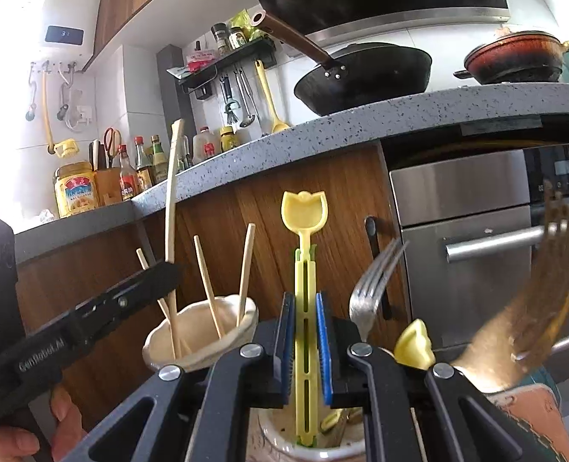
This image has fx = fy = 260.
<question>Find the real distance, not the image one, between the white patterned cup located at (307,456) and the yellow tulip-topped utensil located at (304,214).
[A] 6.0cm
[B] 2.8cm
[C] 12.8cm</question>
<answer>C</answer>
<question>Find the real distance, not the image one, between the spot at pixel (188,406) and the spot at pixel (421,206).
[A] 17.9cm
[B] 32.2cm</question>
<answer>B</answer>
<question>Find the real distance, not the image one, between the steel oven located at (498,235) and the spot at pixel (510,232).</question>
<answer>2.0cm</answer>
<question>Find the real distance, not the image one, between the spot at pixel (283,454) and the spot at pixel (146,166).
[A] 58.3cm
[B] 40.7cm
[C] 119.8cm
[D] 83.6cm</question>
<answer>D</answer>
<question>Find the real distance, not the image one, between the spot at pixel (278,187) and the spot at pixel (276,390).
[A] 15.6cm
[B] 31.6cm</question>
<answer>B</answer>
<question>The steel oven located at (498,235) is how far from the camera?
[A] 3.0cm
[B] 11.9cm
[C] 6.0cm
[D] 23.6cm</question>
<answer>D</answer>
